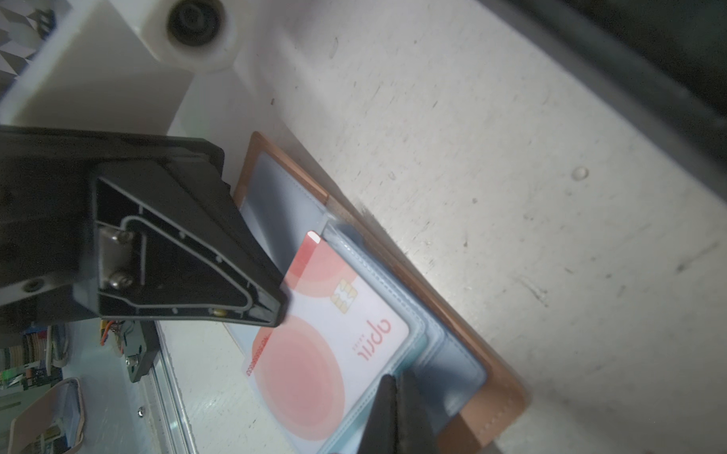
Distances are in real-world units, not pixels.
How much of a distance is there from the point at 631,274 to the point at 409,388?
0.217 feet

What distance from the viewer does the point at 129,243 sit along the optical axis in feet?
0.372

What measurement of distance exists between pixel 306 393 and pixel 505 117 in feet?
0.409

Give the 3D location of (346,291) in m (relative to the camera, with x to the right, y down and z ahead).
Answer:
(-0.006, 0.023, 0.101)

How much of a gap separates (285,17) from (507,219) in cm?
14.1

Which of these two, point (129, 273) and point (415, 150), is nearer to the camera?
point (415, 150)

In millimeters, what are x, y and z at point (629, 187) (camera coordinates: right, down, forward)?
(67, -9, 64)

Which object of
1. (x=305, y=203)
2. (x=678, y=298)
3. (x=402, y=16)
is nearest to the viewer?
(x=678, y=298)

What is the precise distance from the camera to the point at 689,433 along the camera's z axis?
5.6 centimetres

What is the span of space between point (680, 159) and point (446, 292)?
6.6 cm

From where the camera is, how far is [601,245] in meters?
0.067

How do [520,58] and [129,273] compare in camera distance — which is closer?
[520,58]

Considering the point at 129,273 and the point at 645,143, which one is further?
the point at 129,273

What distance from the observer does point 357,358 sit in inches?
3.95

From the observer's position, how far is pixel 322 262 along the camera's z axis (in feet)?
0.348

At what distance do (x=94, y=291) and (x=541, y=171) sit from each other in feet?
0.558

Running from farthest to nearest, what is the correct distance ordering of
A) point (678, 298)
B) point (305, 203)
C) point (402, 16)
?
point (305, 203) → point (402, 16) → point (678, 298)

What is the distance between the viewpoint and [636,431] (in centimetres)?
6.2

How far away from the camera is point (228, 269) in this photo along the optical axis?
0.372 feet

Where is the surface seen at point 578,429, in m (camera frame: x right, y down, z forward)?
(0.059, 0.052, 0.068)

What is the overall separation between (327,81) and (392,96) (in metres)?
0.037

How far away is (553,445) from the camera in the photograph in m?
0.072

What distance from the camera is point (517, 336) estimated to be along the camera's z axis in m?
0.078
